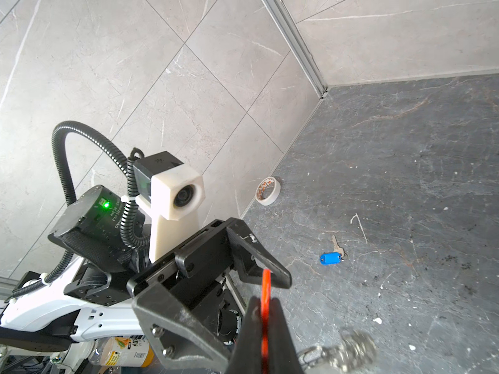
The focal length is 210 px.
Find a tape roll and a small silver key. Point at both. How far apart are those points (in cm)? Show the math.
Tape roll: pixel (270, 182), depth ≈ 71.6 cm
Small silver key: pixel (338, 248), depth ≈ 45.8 cm
Gap in the image plane ≈ 20.2 cm
Depth gap = 71.6 - 45.8 = 25.8 cm
Total distance = √(gap in the image plane² + depth gap²) = √(20.2² + 25.8²) = 32.8 cm
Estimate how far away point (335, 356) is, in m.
0.367
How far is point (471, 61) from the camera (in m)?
0.459
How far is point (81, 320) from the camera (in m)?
0.385
